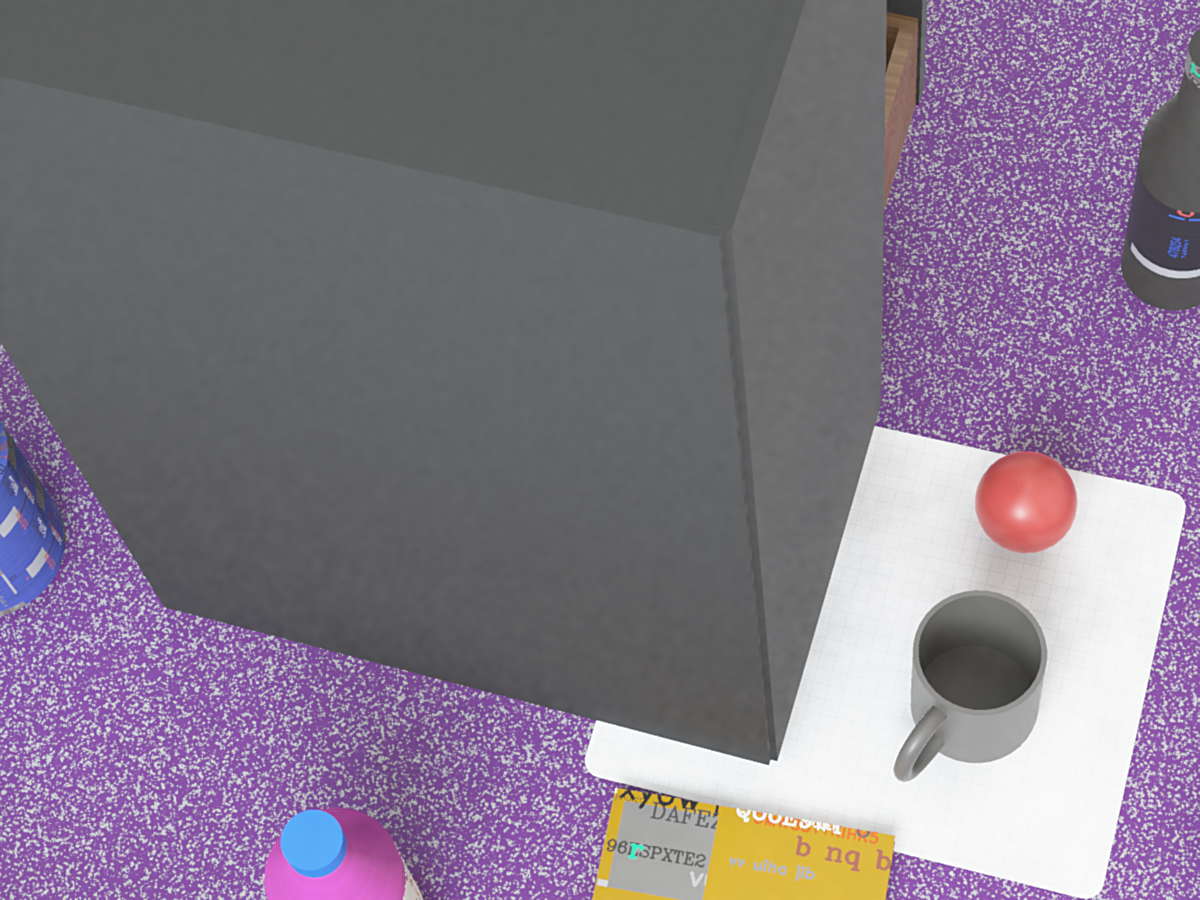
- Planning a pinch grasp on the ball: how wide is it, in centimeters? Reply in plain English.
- My estimate is 6 cm.
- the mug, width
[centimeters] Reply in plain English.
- Probably around 7 cm.
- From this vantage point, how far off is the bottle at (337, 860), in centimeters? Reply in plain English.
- 133 cm, roughly.
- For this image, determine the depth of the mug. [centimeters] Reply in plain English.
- Somewhere near 153 cm.
